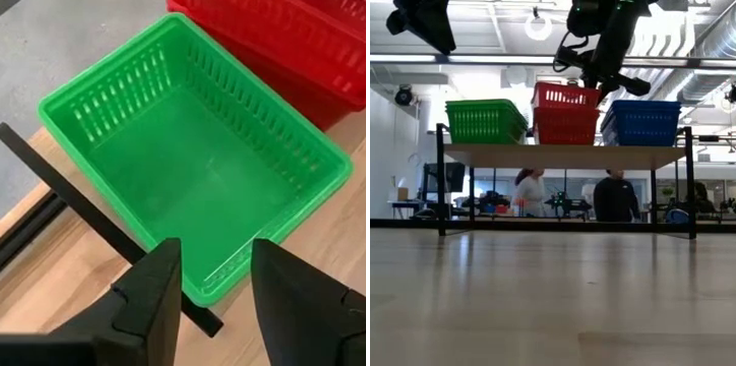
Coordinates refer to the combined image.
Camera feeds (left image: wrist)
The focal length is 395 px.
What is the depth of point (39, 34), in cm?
166.5
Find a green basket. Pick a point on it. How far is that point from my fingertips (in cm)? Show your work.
Where the fingertips would meet: pixel (224, 258), depth ≈ 11.0 cm
Green basket: pixel (197, 160), depth ≈ 28.8 cm
Ahead = object depth − fingertip depth = 28.8 − 11.0 = 17.8 cm
Right of the fingertips ≈ -0.3 cm
Down from the fingertips ≈ -4.0 cm
Distance = √(ahead² + right² + down²) = √(17.8² + (-0.3)² + (-4.0)²) = 18.2 cm
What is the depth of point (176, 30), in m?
0.266
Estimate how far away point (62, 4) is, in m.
1.733
